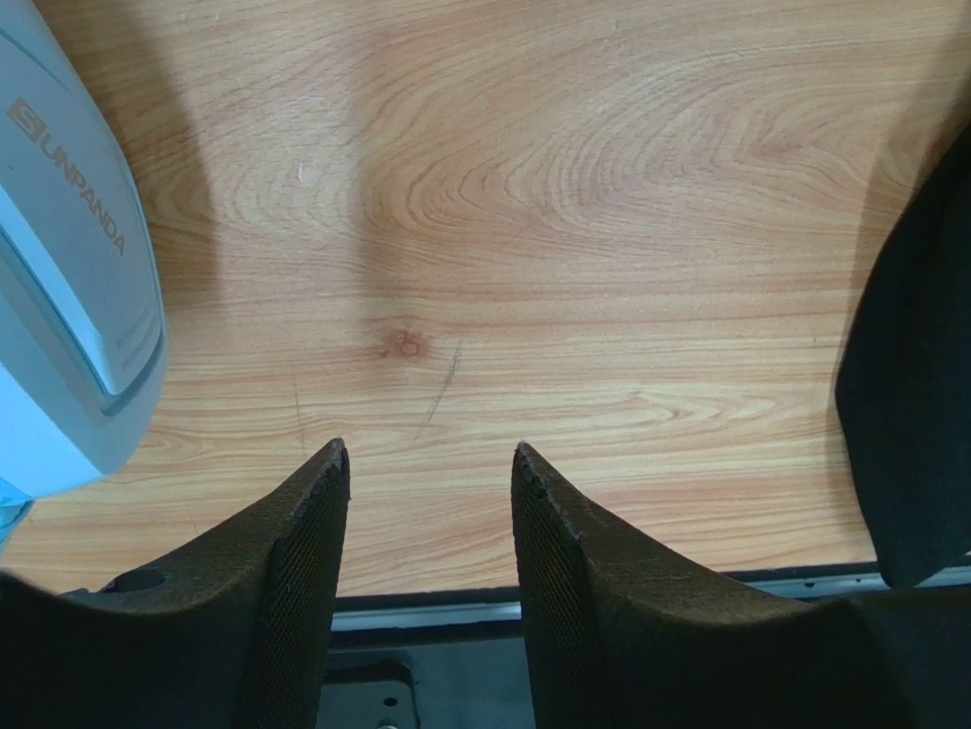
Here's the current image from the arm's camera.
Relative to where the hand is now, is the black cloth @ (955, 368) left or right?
right

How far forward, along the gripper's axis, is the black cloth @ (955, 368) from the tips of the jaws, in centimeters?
5.9 cm

